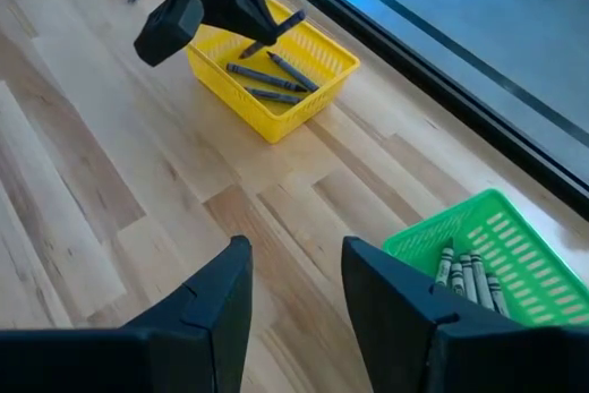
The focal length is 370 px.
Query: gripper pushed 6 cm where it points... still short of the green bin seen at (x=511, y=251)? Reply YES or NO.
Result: YES.
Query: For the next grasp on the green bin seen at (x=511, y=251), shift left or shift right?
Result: Right.
